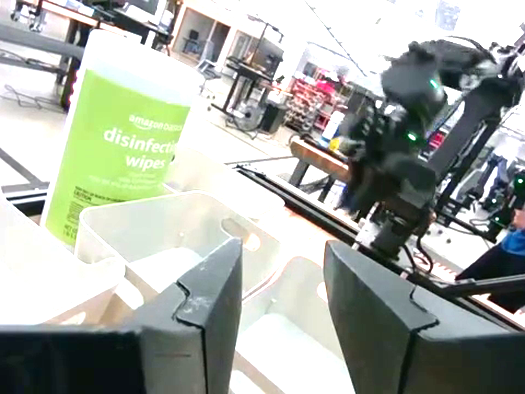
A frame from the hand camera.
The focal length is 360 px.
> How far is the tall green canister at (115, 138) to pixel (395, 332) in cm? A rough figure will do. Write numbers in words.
Thirty centimetres
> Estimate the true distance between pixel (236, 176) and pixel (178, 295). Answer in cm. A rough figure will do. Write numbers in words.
Fifty-one centimetres
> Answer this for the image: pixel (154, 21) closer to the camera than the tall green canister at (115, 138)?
No
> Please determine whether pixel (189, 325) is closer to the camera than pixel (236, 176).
Yes
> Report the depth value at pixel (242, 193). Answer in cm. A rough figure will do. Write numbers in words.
Fifty-seven centimetres
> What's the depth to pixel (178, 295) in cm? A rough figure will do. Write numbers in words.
Seven centimetres
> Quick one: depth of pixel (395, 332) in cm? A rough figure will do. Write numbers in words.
Seven centimetres
